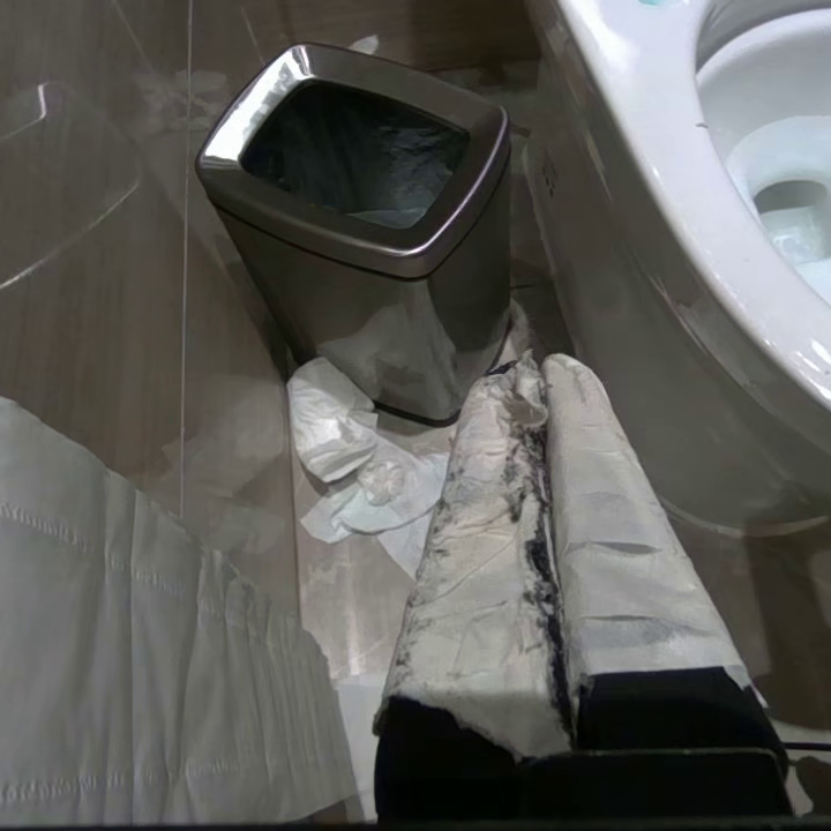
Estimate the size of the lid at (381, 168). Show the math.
True size ~ 23.3 cm
Opposite edges: (232, 104), (481, 211)
Size in pixels = sqrt((481 - 232)**2 + (211 - 104)**2) = 271 px
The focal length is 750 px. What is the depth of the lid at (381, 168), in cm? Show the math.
Distance = focal length * true size / size in pixels = 750 * 23.3 / 271 = 64.5 cm
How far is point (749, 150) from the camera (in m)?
0.556
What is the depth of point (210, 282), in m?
0.659
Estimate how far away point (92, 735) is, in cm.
16.5
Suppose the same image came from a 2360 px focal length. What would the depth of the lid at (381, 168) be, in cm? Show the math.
Distance = focal length * true size / size in pixels = 2360 * 23.3 / 271 = 202.9 cm
